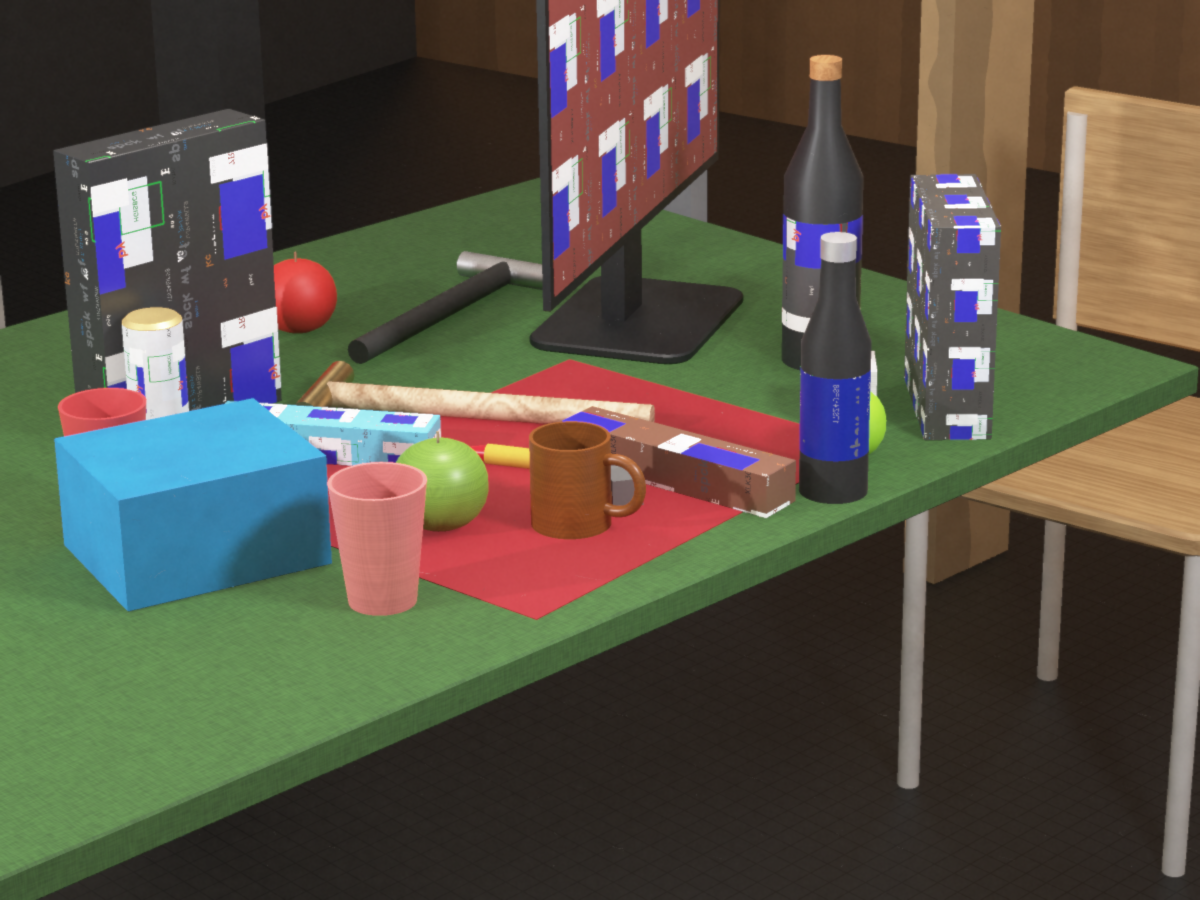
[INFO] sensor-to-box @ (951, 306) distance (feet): 8.1
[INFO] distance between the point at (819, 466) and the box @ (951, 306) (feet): 0.7
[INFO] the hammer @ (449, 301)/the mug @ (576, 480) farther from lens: hammer
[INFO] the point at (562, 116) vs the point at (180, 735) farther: point at (562, 116)
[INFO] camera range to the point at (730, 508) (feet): 7.8
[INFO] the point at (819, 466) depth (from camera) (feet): 7.8
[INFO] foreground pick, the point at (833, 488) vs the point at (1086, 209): point at (833, 488)
